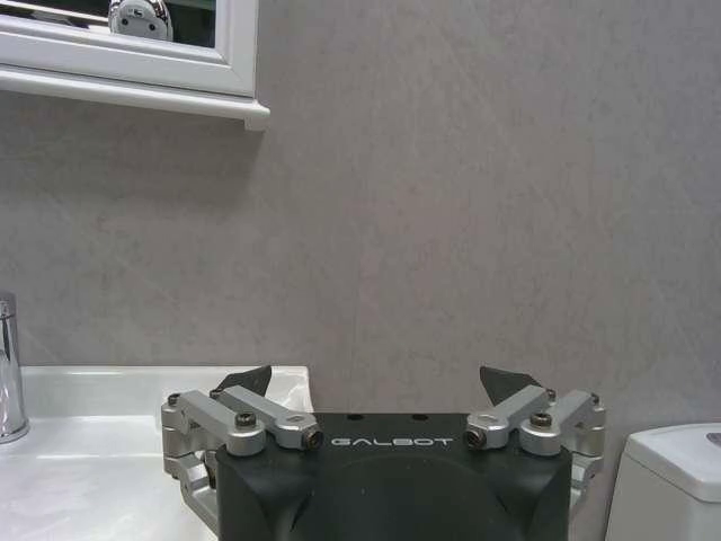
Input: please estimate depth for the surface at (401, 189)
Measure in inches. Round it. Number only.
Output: 28
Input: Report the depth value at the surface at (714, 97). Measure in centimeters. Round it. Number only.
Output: 83
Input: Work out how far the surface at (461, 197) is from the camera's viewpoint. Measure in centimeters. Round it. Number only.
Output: 74
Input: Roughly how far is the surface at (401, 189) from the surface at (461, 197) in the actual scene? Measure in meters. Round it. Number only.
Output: 0.11
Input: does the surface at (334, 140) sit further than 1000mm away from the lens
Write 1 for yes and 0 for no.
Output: 0
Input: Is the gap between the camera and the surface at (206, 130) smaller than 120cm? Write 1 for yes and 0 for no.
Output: 1
